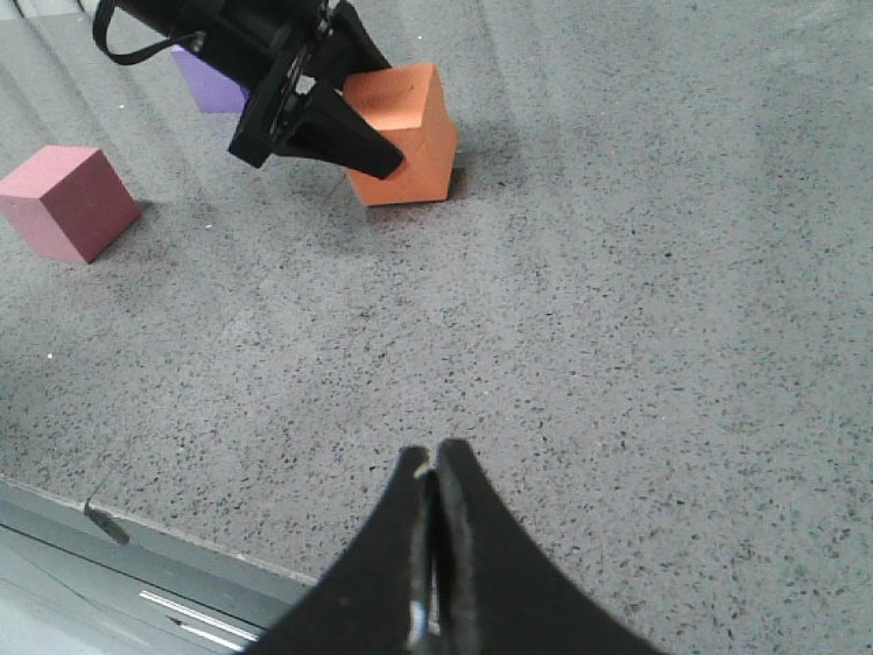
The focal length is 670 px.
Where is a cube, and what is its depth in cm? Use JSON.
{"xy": [64, 198], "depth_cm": 46.2}
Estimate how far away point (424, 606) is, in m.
0.07
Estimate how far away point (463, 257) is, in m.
0.40
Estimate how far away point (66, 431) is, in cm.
36.9
